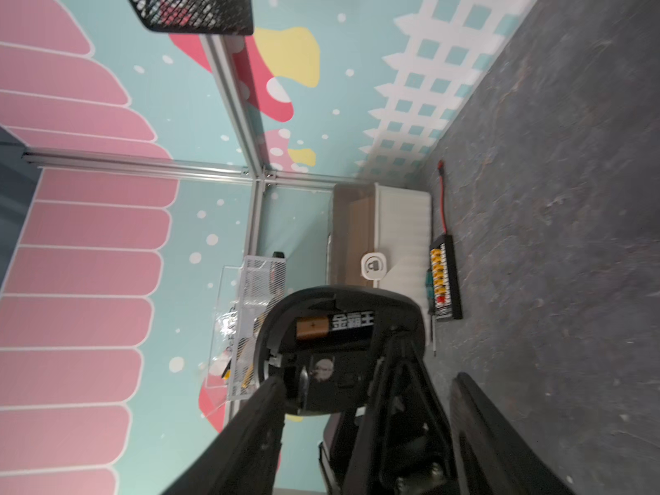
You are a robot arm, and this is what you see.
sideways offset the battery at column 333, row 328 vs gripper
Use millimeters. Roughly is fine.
left: 18 mm
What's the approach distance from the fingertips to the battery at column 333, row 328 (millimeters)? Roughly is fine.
43 mm
